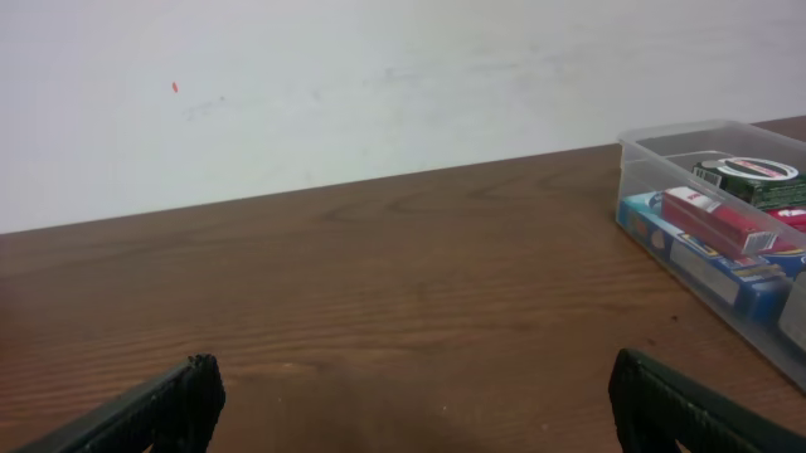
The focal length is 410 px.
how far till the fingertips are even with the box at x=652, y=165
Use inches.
approximately 11.5in

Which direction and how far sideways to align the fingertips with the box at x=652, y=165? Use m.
0.229m right

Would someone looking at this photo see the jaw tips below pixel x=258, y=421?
no

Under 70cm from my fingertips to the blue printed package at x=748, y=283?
yes

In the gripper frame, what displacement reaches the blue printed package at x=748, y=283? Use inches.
10.2in right, 3.9in down and 7.3in forward

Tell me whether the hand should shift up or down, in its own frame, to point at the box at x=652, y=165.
down

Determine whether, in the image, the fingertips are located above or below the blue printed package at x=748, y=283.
below

